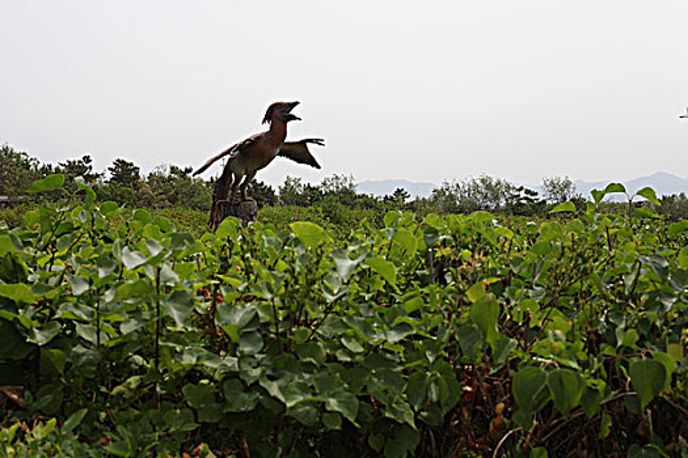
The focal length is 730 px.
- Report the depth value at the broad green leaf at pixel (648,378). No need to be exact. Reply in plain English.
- From the lens, the broad green leaf at pixel (648,378) is about 1.3 metres away.
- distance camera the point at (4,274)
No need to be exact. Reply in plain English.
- By my estimate, the point at (4,274) is 1.4 metres from the camera.
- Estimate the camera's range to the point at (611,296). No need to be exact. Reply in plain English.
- The distance from the camera to the point at (611,296) comes out to 1.4 metres.
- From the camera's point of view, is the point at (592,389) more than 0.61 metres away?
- Yes.
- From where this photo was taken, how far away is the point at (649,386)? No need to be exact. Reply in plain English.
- The distance between the lens and the point at (649,386) is 1.3 metres.
